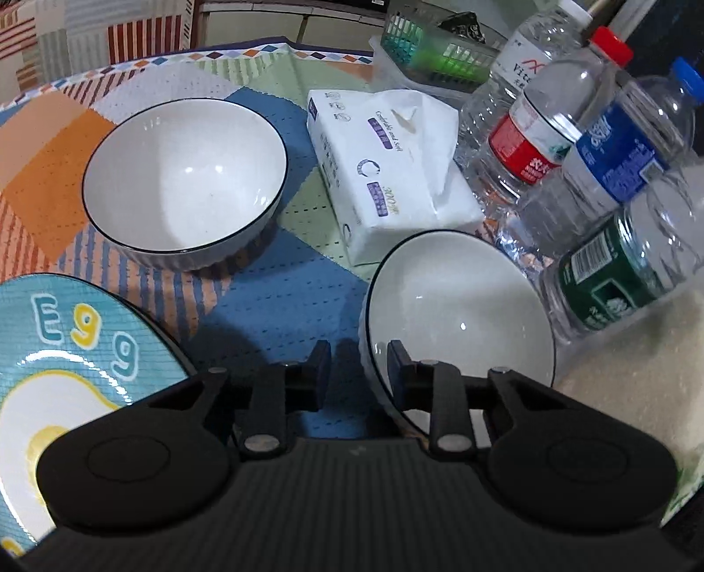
(1) Who's farther from the camera here, the surface at (401, 72) or the surface at (488, 7)?
Solution: surface at (488, 7)
(2) Next, the distance between the surface at (231, 92) and the surface at (135, 250). Report lengths in mm.
Solution: 227
(3) Distance of the surface at (488, 7) relative to the surface at (589, 400)? Report lengths in mm.
Solution: 1998
(4) The surface at (231, 92) or the surface at (379, 143): which one is farther away from the camera?
Solution: surface at (231, 92)
(5) Can you tell how far the surface at (589, 400) is from the camera? Report lengths in mm.
Solution: 167
